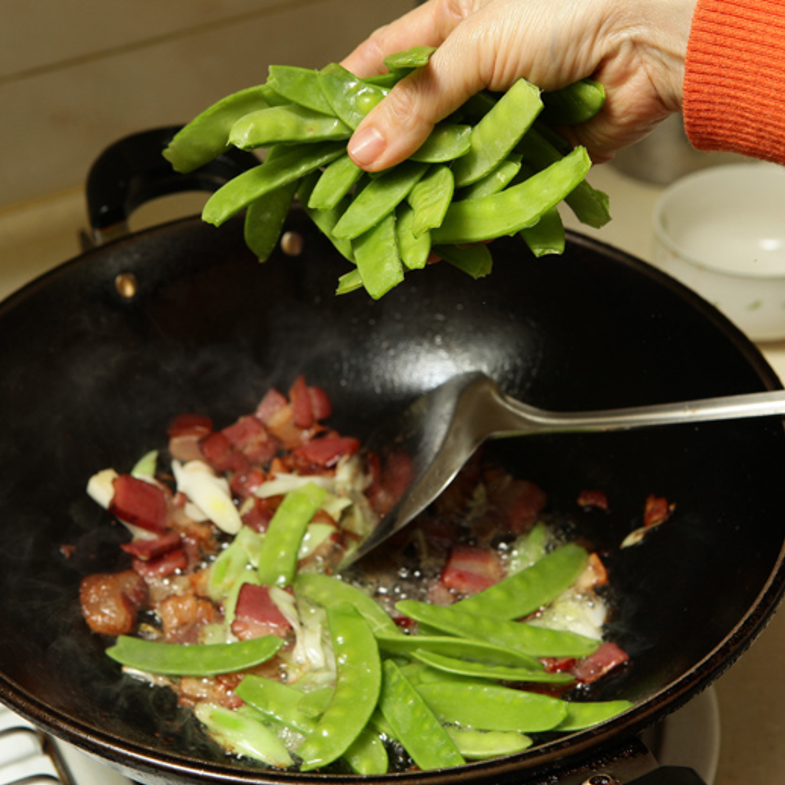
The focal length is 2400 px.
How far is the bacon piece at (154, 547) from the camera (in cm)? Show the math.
Edge pixels: (121, 548), (179, 535)
True size ≈ 2.4 cm
Size in the image = √((179 − 121)² + (548 − 535)²) = 59 px
Distance = focal length × true size ÷ size in the image = 2400 × 2.4 ÷ 59 = 97.6 cm
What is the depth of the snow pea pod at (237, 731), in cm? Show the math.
Edge pixels: (195, 714), (290, 755)
True size ≈ 3.8 cm
Size in the image = √((290 − 195)² + (755 − 714)²) = 103 px
Distance = focal length × true size ÷ size in the image = 2400 × 3.8 ÷ 103 = 88.5 cm
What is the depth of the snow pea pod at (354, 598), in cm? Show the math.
Edge pixels: (295, 578), (402, 632)
True size ≈ 4.7 cm
Size in the image = √((402 − 295)² + (632 − 578)²) = 120 px
Distance = focal length × true size ÷ size in the image = 2400 × 4.7 ÷ 120 = 94.0 cm
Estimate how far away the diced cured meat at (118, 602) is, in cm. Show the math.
Edge pixels: (79, 600), (148, 600)
True size ≈ 2.7 cm
Size in the image = 148 − 79 = 69 px
Distance = focal length × true size ÷ size in the image = 2400 × 2.7 ÷ 69 = 93.9 cm
